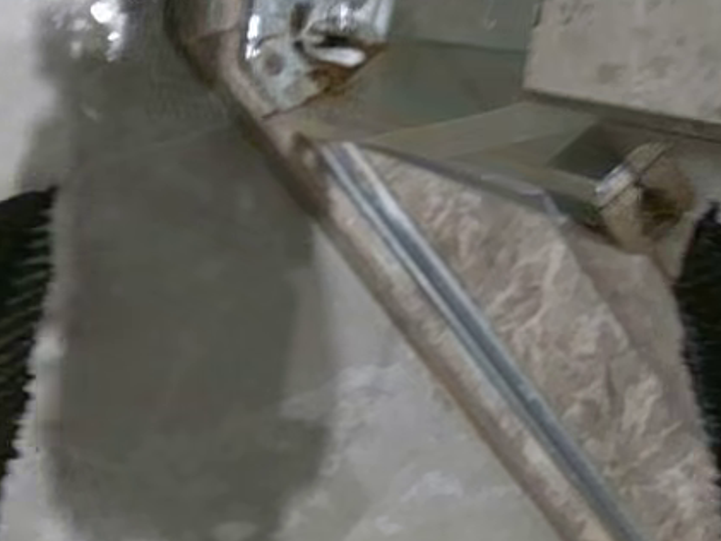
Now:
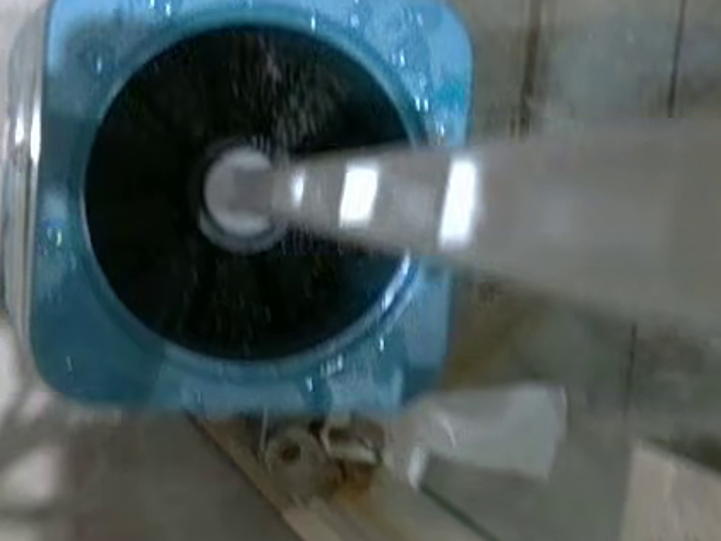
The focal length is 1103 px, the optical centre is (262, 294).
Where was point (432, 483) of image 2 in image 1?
[400, 24]
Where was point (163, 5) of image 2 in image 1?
out of view
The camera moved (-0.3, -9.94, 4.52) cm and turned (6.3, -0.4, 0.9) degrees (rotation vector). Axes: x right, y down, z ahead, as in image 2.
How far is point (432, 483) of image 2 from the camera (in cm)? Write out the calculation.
In image 1: (400, 24)
Lens distortion: small
With the camera's turn undone = (400, 24) rotated by (-6.3, 0.4, -0.9) degrees = (402, 147)
Disparity in y = 147 - 483 = -336 px
Pixels from centre = 147 - 294 = -147 px
Depth = (focal length * move down - pixels from centre * move ahead) / disparity = (1103 * (-9.94) - (-147) * 4.52) / (-336) = (-10963.82 - (-664.44)) / (-336) = -10299.38 / (-336) = 30.7 cm
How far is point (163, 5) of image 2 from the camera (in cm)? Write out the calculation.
In image 1: out of view, so can't triangulate
Depth ~ 23.9 cm
